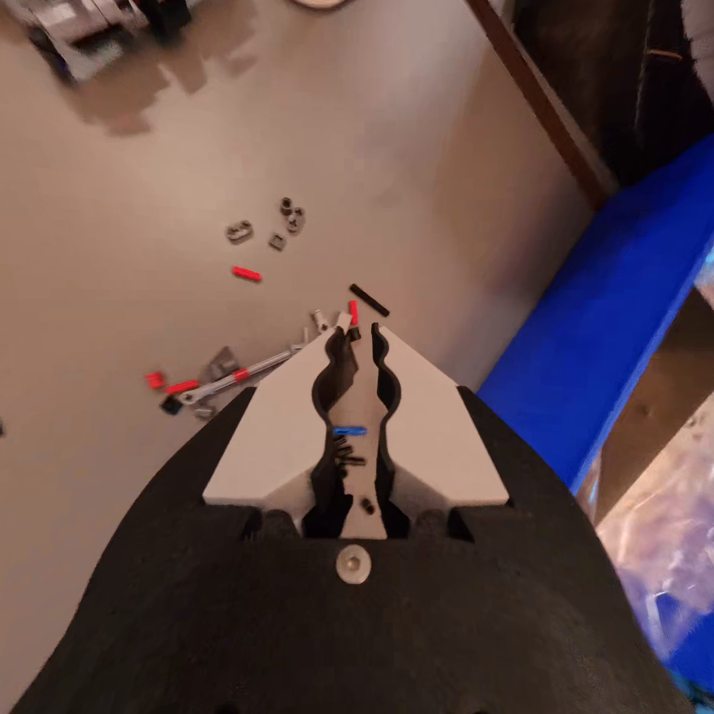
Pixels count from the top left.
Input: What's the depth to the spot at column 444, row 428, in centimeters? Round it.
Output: Roughly 8 centimeters
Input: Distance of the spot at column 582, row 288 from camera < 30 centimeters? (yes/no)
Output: Yes
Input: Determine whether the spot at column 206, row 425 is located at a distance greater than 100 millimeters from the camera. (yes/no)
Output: No
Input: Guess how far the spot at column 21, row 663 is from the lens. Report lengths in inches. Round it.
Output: Roughly 6 inches
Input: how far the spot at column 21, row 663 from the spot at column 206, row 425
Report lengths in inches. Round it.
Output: Roughly 8 inches
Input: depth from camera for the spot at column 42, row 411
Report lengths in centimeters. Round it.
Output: Roughly 15 centimeters
